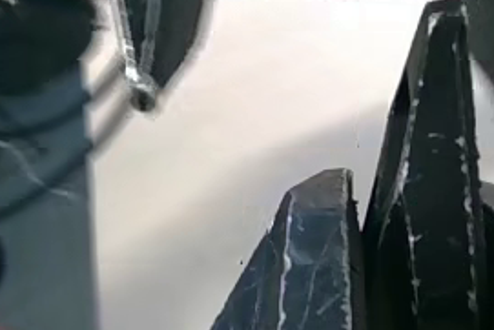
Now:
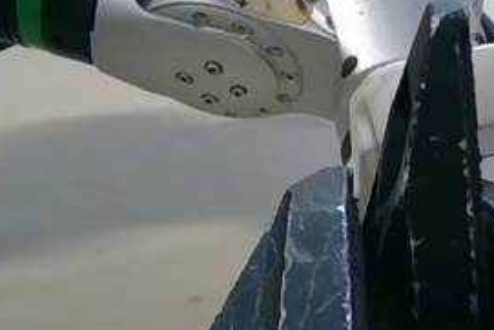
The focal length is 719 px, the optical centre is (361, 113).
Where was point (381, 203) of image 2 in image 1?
on the gripper
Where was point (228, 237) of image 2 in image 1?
hidden
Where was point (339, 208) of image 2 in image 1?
on the gripper
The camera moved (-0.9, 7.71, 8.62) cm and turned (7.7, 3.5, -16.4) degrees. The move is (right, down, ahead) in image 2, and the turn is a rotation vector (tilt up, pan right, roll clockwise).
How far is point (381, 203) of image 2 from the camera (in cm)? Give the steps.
Same point in image 1: it moves with the camera, so can't triangulate
Estimated depth ≈ 8.3 cm
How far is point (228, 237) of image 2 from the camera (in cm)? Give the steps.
Same point in image 1: hidden, so can't triangulate
Estimated depth ≈ 23.1 cm
